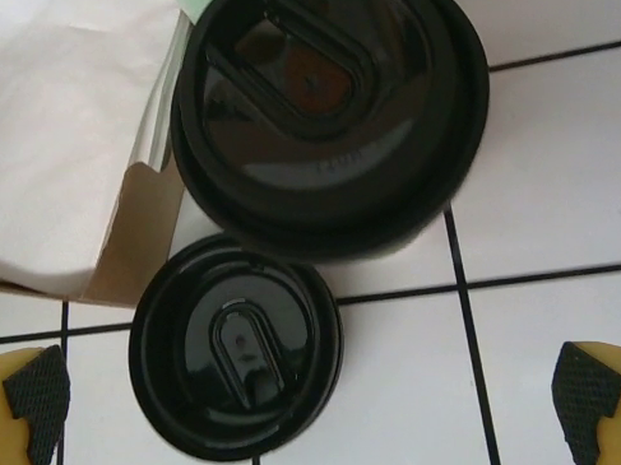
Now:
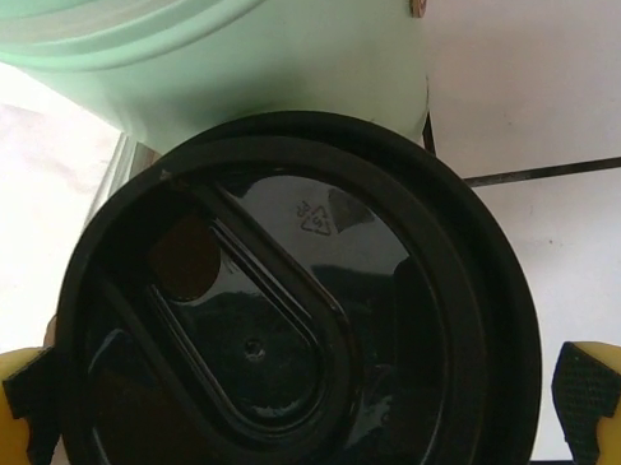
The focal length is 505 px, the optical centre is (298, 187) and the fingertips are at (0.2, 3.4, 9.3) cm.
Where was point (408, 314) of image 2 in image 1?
[408, 48]
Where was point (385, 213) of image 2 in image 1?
out of view
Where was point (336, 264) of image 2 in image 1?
[362, 25]
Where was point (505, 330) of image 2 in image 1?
[466, 67]
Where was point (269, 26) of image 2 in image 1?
out of view
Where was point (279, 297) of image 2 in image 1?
[327, 49]
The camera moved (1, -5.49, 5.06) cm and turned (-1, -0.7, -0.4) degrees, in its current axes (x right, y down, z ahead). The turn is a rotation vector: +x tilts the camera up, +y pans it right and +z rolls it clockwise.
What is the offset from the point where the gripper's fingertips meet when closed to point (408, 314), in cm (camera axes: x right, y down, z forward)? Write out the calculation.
In image 1: (408, 48)
Lens distortion: small
With the camera's turn undone = (408, 48) rotated by (1, 0.7, 0.4) degrees = (416, 39)
Parallax in y = 39 - 314 = -275 px
Pixels from centre = 39 - 187 = -148 px
Depth = (focal length * move down - pixels from centre * move ahead) / parallax = (505 * (-5.49) - (-148) * 5.06) / (-275) = (-2772.45 - (-748.88)) / (-275) = -2023.57 / (-275) = 7.4 cm
Right of the camera = (x - centre x) * depth / focal length = (408 - 298) * 7.4 / 505 = 1.6 cm
Down from the camera = (y - centre y) * depth / focal length = (314 - 187) * 7.4 / 505 = 1.9 cm
Offset = (right, down, depth) - fingertips = (1.6, 1.9, 7.4) - (0.2, 3.4, 9.3) = (1.4, -1.5, -1.9) cm
Between the fingers? no
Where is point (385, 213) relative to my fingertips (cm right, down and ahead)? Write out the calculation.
In image 1: out of view, so can't triangulate
Estimated depth: about 7.8 cm
Right of the camera = (x - centre x) * depth / focal length = (385 - 298) * 7.8 / 505 = 1.3 cm
Down from the camera = (y - centre y) * depth / focal length = (213 - 187) * 7.8 / 505 = 0.4 cm
Offset = (right, down, depth) - fingertips = (1.3, 0.4, 7.8) - (0.2, 3.4, 9.3) = (1.1, -3.0, -1.5) cm
Between the fingers? no
